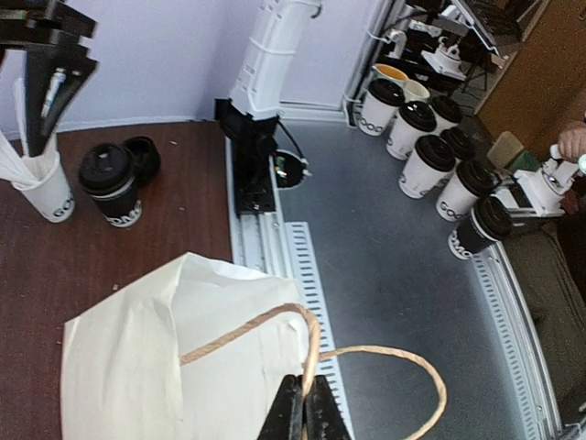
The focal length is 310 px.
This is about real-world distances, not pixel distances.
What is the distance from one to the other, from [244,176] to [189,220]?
124mm

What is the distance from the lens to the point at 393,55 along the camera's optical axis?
982 millimetres

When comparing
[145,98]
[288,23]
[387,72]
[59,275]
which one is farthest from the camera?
[387,72]

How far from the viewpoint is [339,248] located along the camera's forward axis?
0.509 meters

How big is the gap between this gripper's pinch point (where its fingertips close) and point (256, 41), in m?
0.391

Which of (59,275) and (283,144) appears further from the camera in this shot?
(283,144)

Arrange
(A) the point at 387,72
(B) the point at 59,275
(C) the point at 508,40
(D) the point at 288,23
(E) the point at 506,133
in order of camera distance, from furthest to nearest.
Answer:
(E) the point at 506,133
(A) the point at 387,72
(C) the point at 508,40
(B) the point at 59,275
(D) the point at 288,23

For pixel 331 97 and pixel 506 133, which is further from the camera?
pixel 506 133

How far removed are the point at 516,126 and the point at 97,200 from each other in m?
2.808

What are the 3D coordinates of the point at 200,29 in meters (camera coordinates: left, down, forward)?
(0.198, -0.389, 0.494)

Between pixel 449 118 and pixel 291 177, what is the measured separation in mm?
388

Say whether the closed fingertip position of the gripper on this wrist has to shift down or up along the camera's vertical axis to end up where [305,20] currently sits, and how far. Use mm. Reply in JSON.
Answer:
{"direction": "up", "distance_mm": 311}

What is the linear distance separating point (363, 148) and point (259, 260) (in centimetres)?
36.0

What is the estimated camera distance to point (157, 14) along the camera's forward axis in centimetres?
43.9

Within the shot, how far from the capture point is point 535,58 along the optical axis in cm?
173.6

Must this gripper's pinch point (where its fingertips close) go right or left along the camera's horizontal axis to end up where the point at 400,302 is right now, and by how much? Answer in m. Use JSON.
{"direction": "right", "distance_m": 0.161}

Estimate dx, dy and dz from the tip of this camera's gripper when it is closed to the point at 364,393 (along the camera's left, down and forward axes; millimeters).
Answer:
(-89, 179, 295)

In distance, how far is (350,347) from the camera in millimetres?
411

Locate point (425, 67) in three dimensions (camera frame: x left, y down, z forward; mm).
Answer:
(-477, -623, 1010)

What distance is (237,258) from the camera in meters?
0.463

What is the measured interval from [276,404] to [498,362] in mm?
559

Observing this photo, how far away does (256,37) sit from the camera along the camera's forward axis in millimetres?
341

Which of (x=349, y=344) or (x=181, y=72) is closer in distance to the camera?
(x=349, y=344)

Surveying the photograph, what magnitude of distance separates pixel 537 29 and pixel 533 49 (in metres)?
0.183

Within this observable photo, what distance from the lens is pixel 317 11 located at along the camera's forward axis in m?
0.317

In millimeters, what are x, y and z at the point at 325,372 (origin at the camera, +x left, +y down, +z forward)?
(-33, 198, 396)

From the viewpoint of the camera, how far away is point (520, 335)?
1.593 feet
